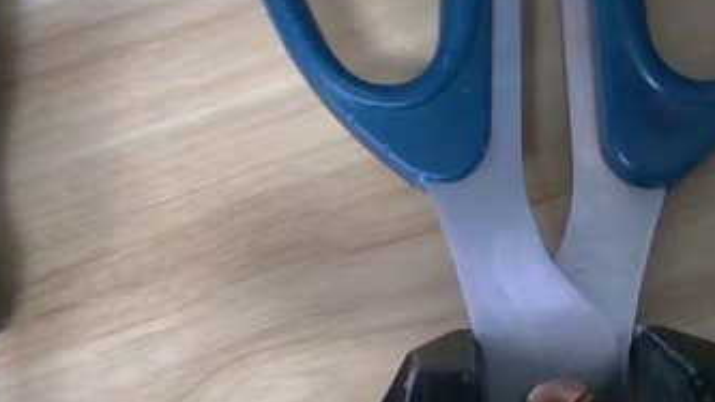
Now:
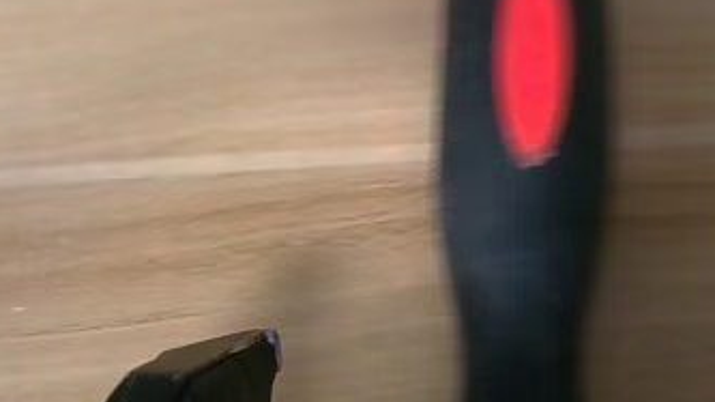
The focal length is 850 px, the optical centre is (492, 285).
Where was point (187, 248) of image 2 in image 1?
out of view
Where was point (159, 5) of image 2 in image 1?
out of view
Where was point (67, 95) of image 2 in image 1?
out of view
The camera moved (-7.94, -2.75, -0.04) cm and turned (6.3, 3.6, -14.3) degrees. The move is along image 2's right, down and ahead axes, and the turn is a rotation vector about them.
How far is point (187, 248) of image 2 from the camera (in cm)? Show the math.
In image 1: out of view, so can't triangulate
Estimated depth ≈ 13.1 cm
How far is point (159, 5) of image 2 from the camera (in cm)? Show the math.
In image 1: out of view, so can't triangulate
Estimated depth ≈ 14.5 cm
